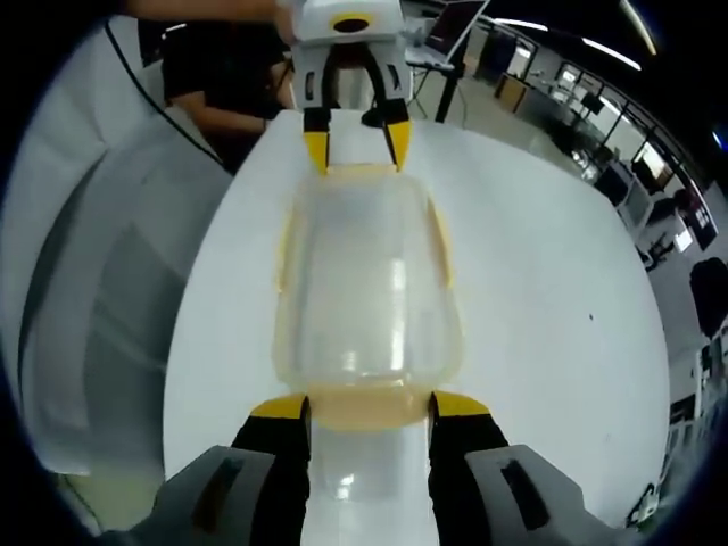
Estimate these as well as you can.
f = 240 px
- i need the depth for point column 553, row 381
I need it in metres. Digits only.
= 0.217
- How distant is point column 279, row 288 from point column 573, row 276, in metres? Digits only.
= 0.454
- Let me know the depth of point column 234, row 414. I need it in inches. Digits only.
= 6.8
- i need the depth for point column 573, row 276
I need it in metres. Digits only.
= 0.305
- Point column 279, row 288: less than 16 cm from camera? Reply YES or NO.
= NO
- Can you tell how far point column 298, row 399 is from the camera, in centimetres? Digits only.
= 9.7
